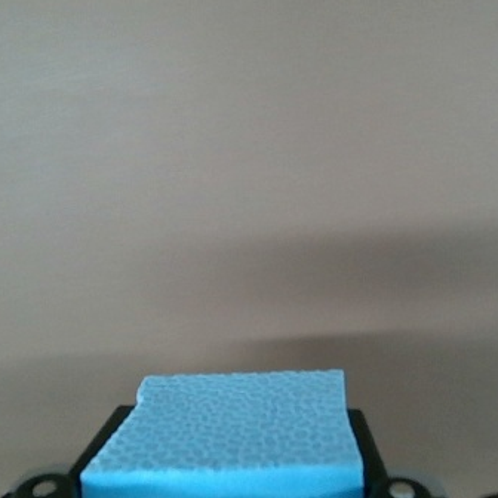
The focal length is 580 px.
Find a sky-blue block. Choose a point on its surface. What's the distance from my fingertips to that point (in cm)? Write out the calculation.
Where the fingertips would meet: at (243, 436), depth ≈ 16.4 cm
Sky-blue block: at (228, 477), depth ≈ 12.0 cm
Forward = object depth − fingertip depth = 12.0 − 16.4 = -4.4 cm
Right of the fingertips ≈ 0.0 cm
Down from the fingertips ≈ -0.7 cm
Total distance = √(forward² + right² + down²) = √((-4.4)² + 0.0² + (-0.7)²) = 4.5 cm
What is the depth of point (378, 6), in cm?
25.5
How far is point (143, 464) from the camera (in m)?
0.12
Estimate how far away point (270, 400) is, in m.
0.16
